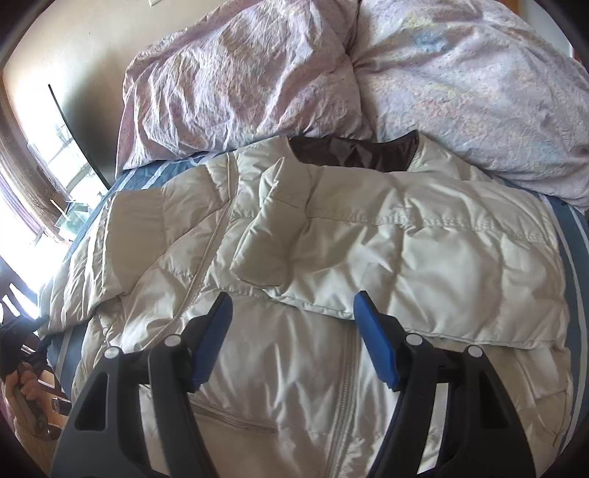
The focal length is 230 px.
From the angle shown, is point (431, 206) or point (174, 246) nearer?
point (431, 206)

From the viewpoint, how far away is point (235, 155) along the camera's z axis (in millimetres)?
316

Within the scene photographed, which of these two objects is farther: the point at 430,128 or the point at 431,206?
the point at 430,128

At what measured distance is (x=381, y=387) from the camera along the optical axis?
11.5 cm

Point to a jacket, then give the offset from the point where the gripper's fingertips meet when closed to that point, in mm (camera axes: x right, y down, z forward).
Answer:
[368,257], offset (59, -23, 46)

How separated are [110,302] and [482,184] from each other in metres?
0.461

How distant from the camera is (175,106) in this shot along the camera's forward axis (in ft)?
1.082

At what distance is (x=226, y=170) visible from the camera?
30.0 centimetres

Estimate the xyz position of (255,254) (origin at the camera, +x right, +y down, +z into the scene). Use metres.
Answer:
(-0.031, 0.012, 0.183)

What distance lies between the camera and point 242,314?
16.9 cm

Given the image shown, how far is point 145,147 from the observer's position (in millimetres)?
389

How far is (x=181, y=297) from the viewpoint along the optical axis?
19.3 cm

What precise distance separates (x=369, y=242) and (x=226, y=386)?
15.8 cm

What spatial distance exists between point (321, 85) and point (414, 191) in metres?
0.201

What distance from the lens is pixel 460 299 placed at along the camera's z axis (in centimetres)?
12.6

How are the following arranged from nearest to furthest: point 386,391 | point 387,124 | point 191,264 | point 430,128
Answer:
point 386,391 < point 191,264 < point 430,128 < point 387,124

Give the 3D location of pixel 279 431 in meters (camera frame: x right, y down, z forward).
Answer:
(-0.010, 0.132, 0.115)

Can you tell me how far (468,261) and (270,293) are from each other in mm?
164
